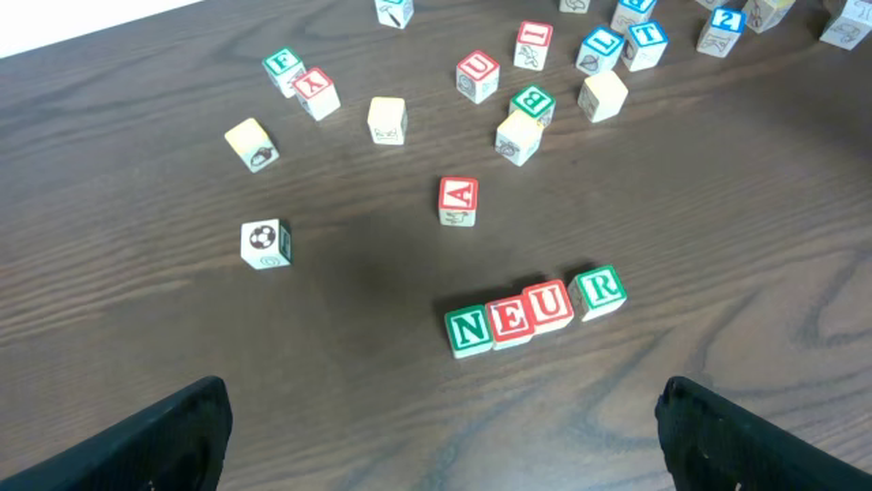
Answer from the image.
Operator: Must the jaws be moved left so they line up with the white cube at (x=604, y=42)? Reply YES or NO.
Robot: NO
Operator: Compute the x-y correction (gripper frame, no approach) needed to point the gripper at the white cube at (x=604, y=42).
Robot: right: 156 mm, up: 61 mm
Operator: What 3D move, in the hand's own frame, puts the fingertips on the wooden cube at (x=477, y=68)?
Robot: right: 35 mm, up: 39 mm, forward: 371 mm
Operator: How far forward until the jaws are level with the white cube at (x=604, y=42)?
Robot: 388 mm
